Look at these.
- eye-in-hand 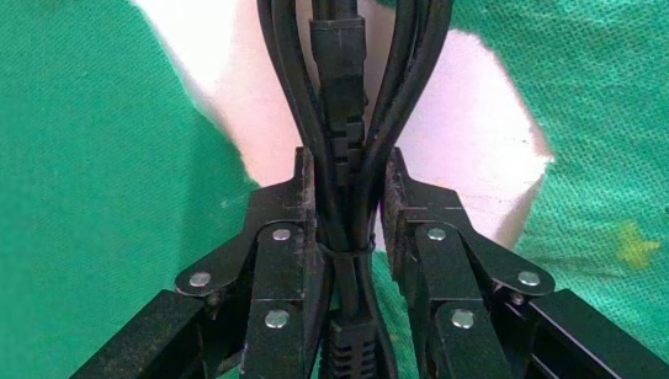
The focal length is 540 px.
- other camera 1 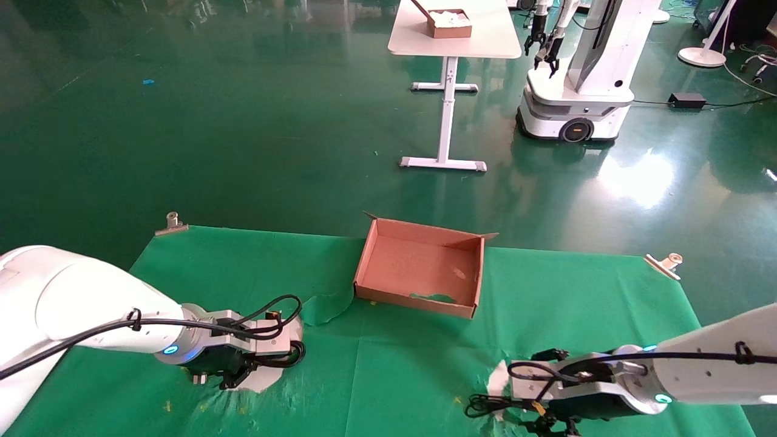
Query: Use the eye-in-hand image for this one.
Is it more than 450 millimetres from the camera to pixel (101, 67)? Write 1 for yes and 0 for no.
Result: 0
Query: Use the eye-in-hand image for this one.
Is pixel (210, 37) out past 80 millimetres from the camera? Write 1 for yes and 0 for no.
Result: 1
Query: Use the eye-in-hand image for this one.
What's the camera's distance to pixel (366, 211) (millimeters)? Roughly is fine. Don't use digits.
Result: One hundred fifty-nine millimetres
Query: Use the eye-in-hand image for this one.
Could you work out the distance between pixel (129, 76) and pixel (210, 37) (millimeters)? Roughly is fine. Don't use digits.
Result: Thirty-four millimetres
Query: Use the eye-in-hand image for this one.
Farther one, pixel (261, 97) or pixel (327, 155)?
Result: Pixel (261, 97)
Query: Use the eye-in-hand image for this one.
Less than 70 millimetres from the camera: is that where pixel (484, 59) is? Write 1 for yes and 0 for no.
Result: 0
